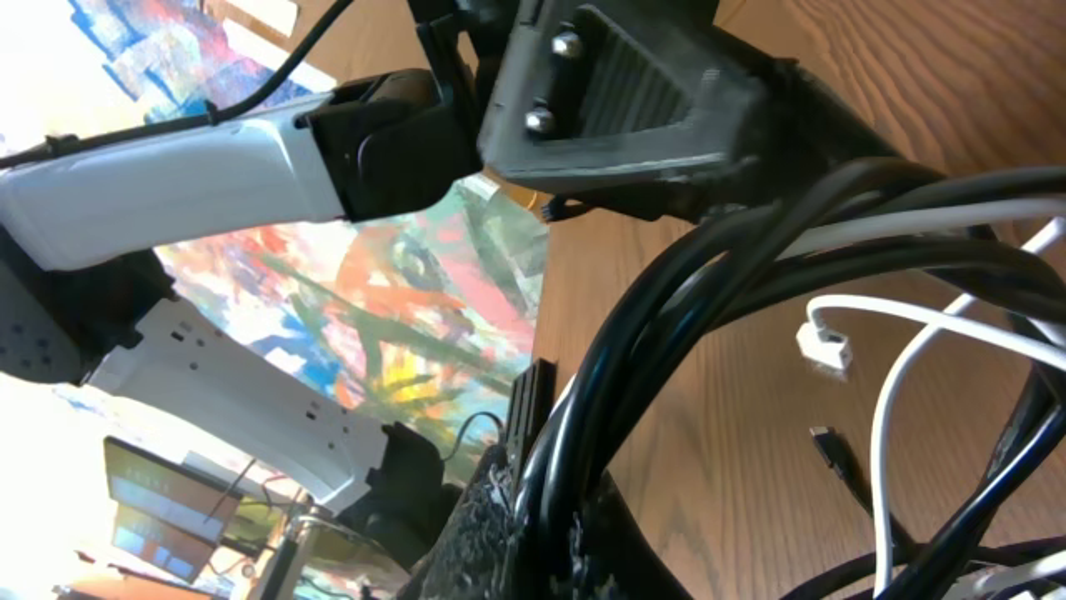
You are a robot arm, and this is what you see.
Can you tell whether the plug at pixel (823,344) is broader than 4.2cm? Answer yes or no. No
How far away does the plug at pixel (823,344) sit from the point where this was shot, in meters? 0.319m
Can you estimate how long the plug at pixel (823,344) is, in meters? 0.036m
